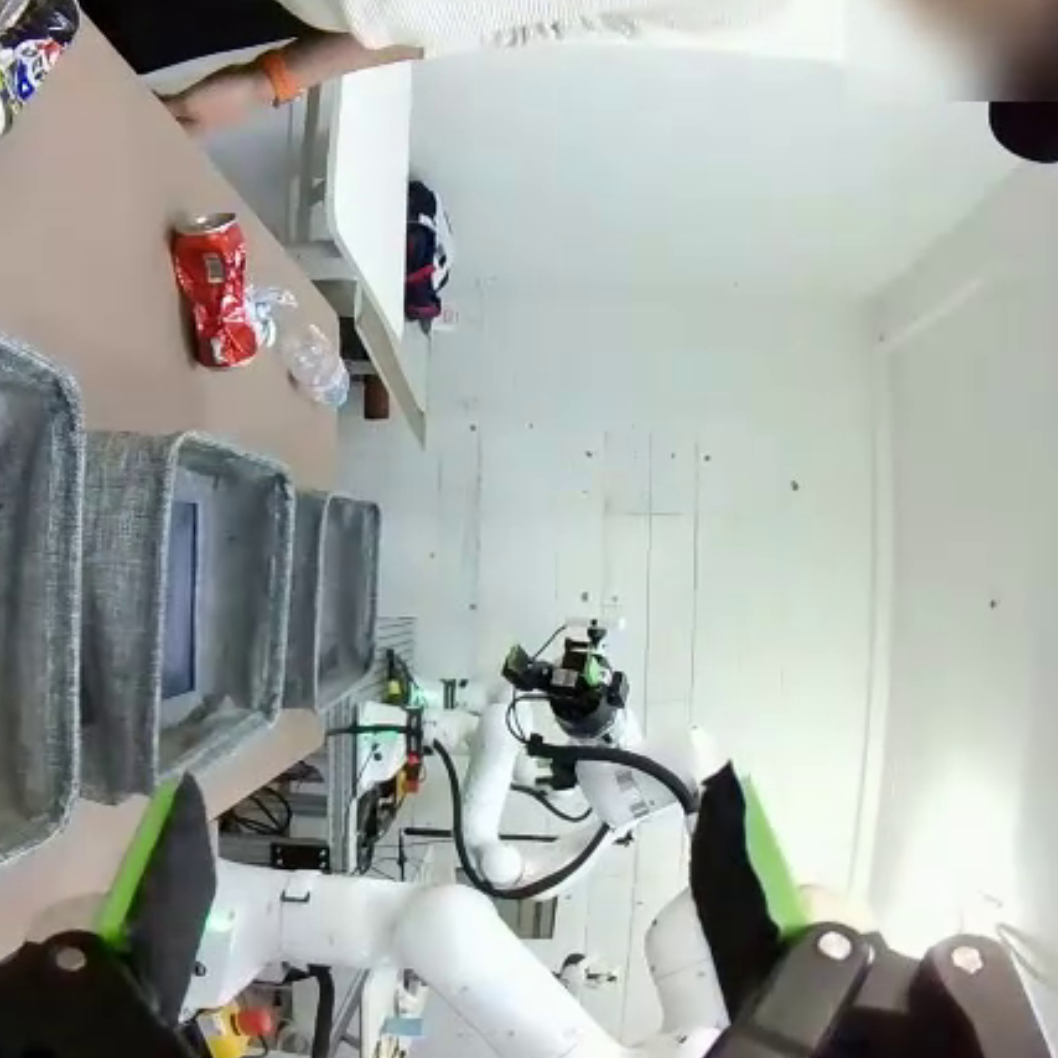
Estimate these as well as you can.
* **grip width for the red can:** 4.9 cm.
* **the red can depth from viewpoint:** 66.7 cm.
